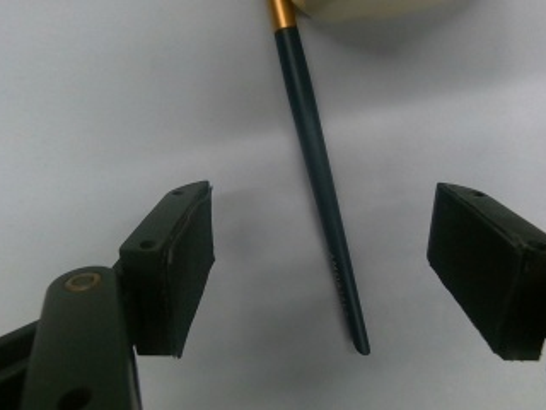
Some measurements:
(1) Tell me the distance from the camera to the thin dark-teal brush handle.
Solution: 12.2 cm
